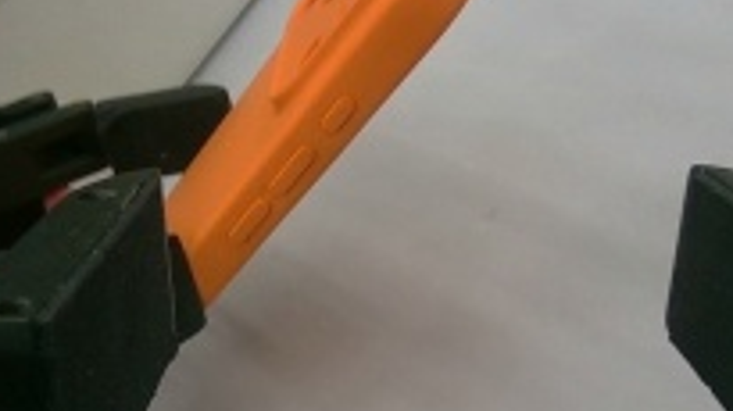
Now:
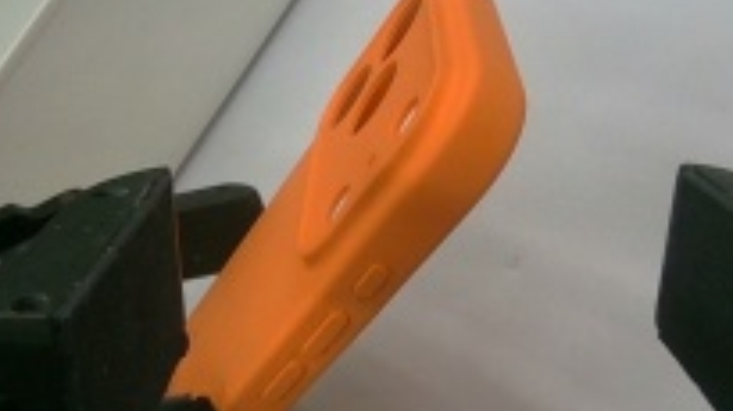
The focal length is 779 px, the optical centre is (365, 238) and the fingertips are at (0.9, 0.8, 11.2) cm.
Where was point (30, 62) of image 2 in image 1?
out of view
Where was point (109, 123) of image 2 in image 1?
[107, 45]
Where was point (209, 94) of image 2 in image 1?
[206, 28]
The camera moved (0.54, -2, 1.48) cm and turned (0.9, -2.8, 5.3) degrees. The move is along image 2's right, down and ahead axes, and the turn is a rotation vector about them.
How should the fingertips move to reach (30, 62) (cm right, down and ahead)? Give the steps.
In image 1: out of view, so can't triangulate
Estimated depth ~ 29.1 cm
Right of the camera = (x - centre x) * depth / focal length = (30 - 365) * 29.1 / 779 = -12.5 cm
Down from the camera = (y - centre y) * depth / focal length = (62 - 238) * 29.1 / 779 = -6.6 cm
Offset = (right, down, depth) - fingertips = (-12.5, -6.6, 29.1) - (0.9, 0.8, 11.2) = (-13.4, -7.4, 17.9) cm
Would closing now pinch that exact spot? no
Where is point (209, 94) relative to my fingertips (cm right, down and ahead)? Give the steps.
In image 1: (206, 28)
Lens distortion: small
Without the rotation = (206, 28) rotated by (-0.9, 2.8, -5.3) degrees = (228, 57)
Parallax in y = 57 - 94 = -37 px
Pixels from centre = 57 - 238 = -181 px
Depth = (focal length * move down - pixels from centre * move ahead) / parallax = (779 * (-2) - (-181) * 1.48) / (-37) = (-1558 - (-267.88)) / (-37) = -1290.12 / (-37) = 34.9 cm
Right of the camera = (x - centre x) * depth / focal length = (209 - 365) * 34.9 / 779 = -7.0 cm
Down from the camera = (y - centre y) * depth / focal length = (94 - 238) * 34.9 / 779 = -6.5 cm
Offset = (right, down, depth) - fingertips = (-7.0, -6.5, 34.9) - (0.9, 0.8, 11.2) = (-7.9, -7.3, 23.7) cm
Would closing now pinch that exact spot? no
